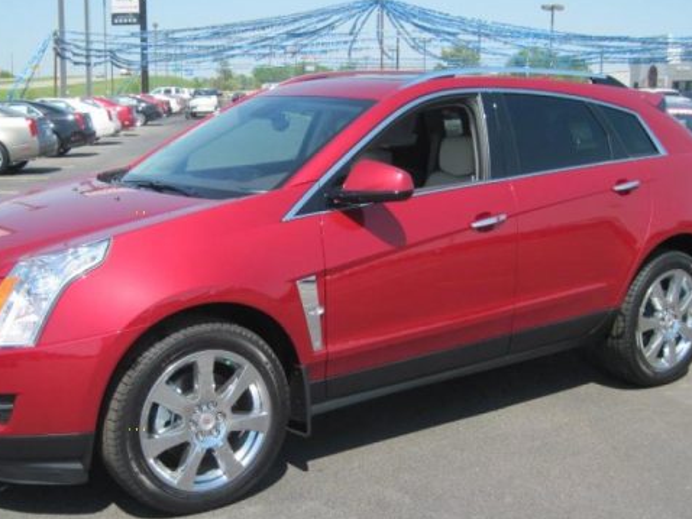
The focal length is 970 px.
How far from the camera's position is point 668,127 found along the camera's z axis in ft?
19.1

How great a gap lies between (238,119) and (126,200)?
44.3 inches

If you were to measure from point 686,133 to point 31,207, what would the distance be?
3.84 meters

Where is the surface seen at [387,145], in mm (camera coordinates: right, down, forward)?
(201, -560, 4777)

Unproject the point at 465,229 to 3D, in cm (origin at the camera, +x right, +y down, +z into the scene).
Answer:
(57, -14, 465)

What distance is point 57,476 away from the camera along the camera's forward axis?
12.0ft

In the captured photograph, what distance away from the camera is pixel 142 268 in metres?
3.72

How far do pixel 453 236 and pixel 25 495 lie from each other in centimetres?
224

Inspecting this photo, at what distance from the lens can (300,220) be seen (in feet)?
13.6

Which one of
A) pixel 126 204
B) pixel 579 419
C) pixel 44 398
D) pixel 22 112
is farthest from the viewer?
pixel 22 112

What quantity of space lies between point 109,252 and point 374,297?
4.04 feet

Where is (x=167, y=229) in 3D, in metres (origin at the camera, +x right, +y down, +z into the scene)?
(-0.71, -0.12, 3.86)

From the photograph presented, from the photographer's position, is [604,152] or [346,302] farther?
[604,152]

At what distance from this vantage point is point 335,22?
23130 millimetres

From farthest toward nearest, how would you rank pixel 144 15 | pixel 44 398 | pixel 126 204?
pixel 144 15, pixel 126 204, pixel 44 398

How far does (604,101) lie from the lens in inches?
220

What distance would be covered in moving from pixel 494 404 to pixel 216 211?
2.19m

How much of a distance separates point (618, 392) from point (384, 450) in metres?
1.70

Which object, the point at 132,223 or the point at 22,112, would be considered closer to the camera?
the point at 132,223

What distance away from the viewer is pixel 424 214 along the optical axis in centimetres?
453

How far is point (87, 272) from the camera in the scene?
12.0 ft

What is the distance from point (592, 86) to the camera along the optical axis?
5.67 metres

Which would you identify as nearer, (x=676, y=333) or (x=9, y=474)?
(x=9, y=474)
